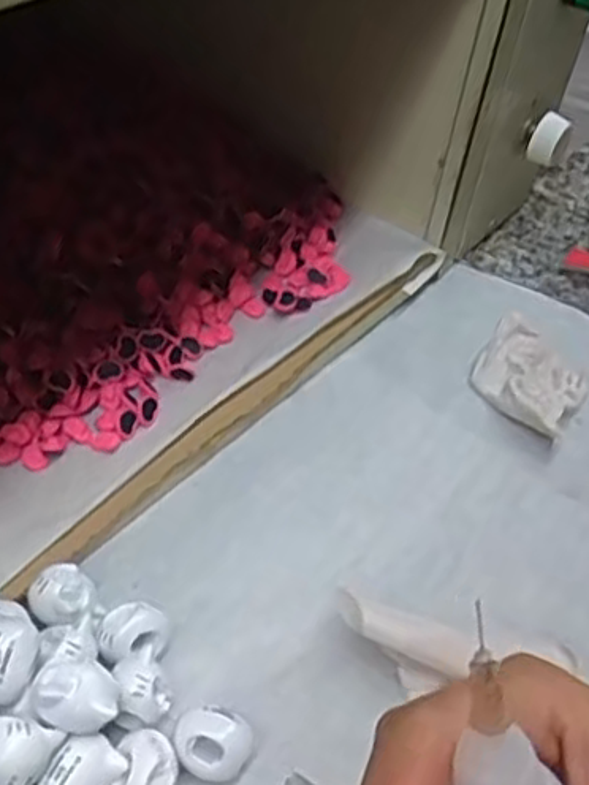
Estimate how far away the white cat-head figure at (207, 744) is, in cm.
29.6
